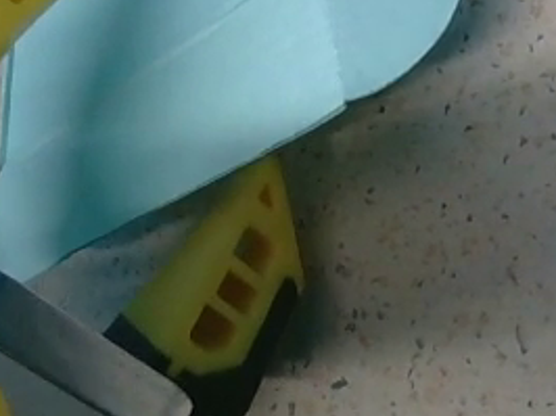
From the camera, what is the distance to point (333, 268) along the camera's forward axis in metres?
0.222

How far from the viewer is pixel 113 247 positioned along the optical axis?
0.300 meters

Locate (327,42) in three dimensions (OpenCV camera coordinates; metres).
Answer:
(0.011, -0.037, 0.180)

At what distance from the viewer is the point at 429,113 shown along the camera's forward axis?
0.676 ft

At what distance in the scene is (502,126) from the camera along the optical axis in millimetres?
188

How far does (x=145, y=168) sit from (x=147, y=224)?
0.220ft

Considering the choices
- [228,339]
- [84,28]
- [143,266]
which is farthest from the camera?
[143,266]

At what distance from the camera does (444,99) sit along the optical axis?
8.00 inches

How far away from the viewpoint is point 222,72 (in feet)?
0.676

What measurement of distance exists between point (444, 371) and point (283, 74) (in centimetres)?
7.8

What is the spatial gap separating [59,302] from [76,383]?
164 millimetres

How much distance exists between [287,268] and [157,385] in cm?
5.3

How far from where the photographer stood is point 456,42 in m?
0.204

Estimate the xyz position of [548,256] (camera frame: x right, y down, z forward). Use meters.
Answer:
(0.059, 0.011, 0.174)

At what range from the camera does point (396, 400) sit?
0.198 metres

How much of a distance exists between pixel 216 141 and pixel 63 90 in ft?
0.267

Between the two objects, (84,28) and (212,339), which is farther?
(84,28)

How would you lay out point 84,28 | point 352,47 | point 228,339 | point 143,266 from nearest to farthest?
point 352,47 < point 228,339 < point 84,28 < point 143,266

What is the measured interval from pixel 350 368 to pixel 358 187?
0.047 metres

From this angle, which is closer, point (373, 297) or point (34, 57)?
point (373, 297)

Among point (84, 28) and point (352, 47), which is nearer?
point (352, 47)

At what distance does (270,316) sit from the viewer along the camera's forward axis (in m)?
0.206

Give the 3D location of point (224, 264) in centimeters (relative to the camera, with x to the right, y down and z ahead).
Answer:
(-1.2, 1.3, 20.3)
